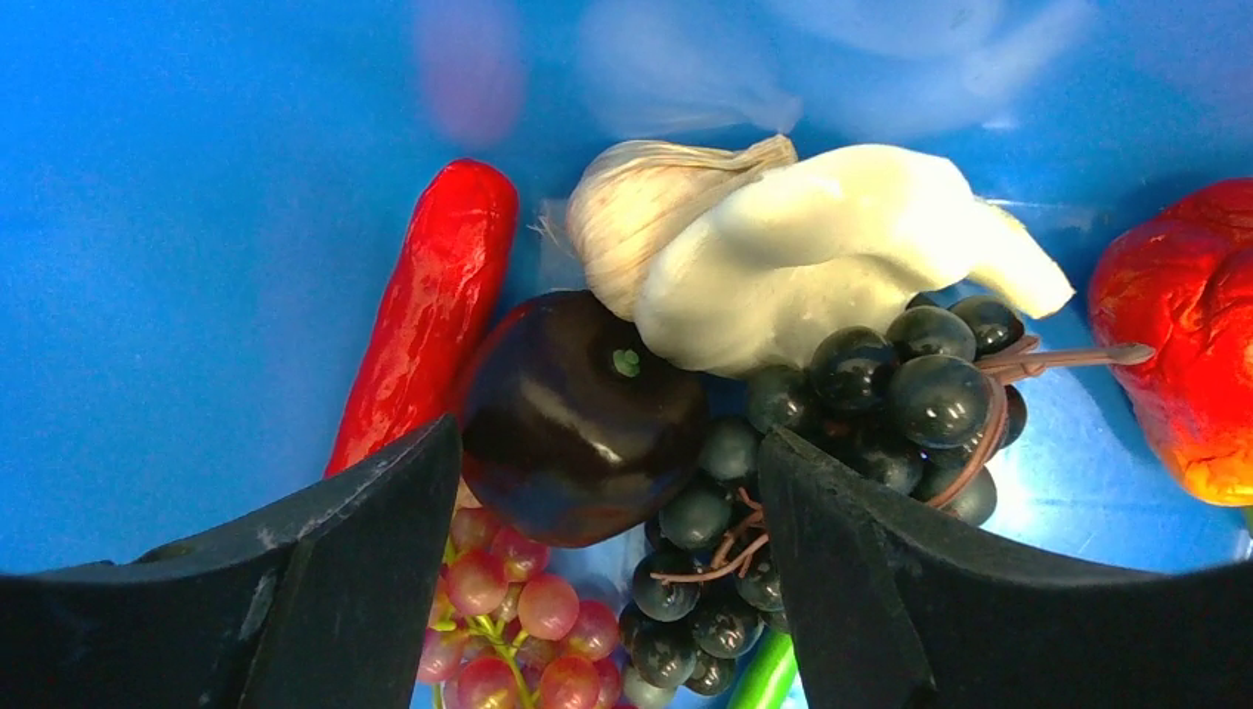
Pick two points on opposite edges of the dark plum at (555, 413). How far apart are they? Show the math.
Actual size ≈ 5.8 cm
Edge pixels: (476, 353), (669, 500)
Size in the image = √((669 - 476)² + (500 - 353)²) = 243 px
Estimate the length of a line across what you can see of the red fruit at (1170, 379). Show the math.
Actual size ≈ 6.6 cm
Edge pixels: (1170, 206), (1170, 473)
Size in the image = 473 - 206 = 267 px
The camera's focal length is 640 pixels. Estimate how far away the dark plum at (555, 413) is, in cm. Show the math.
Distance from the camera = focal length · actual size / size in the image = 640 · 5.8 / 243 = 15.3 cm
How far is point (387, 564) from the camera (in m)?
0.106
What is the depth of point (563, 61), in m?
0.168
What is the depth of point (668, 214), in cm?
14.1
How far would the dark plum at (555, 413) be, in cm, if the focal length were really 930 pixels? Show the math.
Distance from the camera = focal length · actual size / size in the image = 930 · 5.8 / 243 = 22.2 cm
